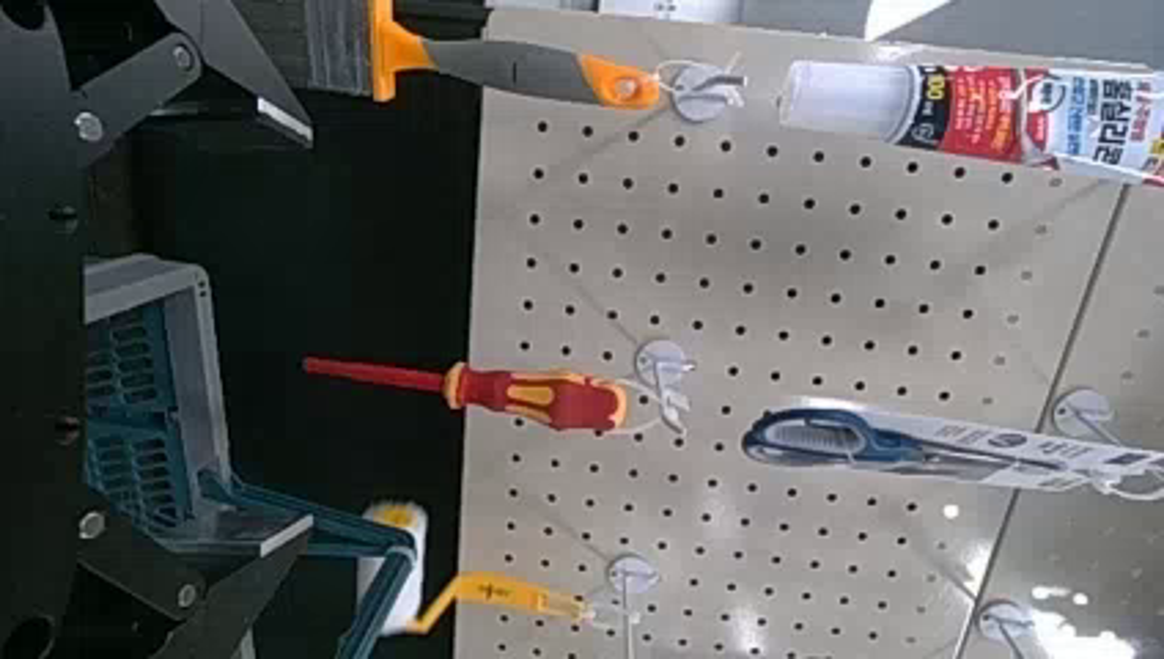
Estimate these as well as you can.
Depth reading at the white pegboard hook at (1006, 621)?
That's 44.6 cm.

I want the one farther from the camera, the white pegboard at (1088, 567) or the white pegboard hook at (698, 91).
That would be the white pegboard.

